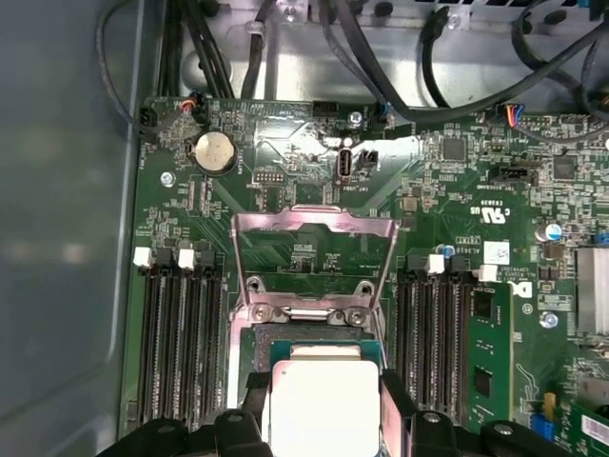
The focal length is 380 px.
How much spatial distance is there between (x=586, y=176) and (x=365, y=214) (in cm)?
11.8

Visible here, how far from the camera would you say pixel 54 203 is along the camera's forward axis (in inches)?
5.20

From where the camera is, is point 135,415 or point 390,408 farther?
point 135,415

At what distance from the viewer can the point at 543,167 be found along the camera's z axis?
194 millimetres

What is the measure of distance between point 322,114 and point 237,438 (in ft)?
0.50

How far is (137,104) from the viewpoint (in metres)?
0.19

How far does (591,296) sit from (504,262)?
4.2 centimetres

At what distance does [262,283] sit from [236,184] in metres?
0.05

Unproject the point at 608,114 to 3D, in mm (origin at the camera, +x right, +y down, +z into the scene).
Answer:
(150, -58, 183)

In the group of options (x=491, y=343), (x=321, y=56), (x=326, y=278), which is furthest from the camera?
(x=321, y=56)

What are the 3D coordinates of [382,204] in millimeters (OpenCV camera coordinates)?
(40, -14, 192)

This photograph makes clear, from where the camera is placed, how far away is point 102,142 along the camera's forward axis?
16.3 centimetres

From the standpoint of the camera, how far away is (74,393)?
150 mm

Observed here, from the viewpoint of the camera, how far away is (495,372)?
16.1cm

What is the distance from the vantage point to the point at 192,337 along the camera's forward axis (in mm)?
183

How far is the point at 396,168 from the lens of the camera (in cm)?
19.4

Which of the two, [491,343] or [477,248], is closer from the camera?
[491,343]

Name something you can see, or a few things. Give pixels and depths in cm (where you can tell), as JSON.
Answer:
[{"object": "green motherboard", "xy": [286, 143], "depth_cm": 19.4}, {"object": "green memory module", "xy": [490, 353], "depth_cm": 16.4}, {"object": "cpu cover", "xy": [314, 226]}]
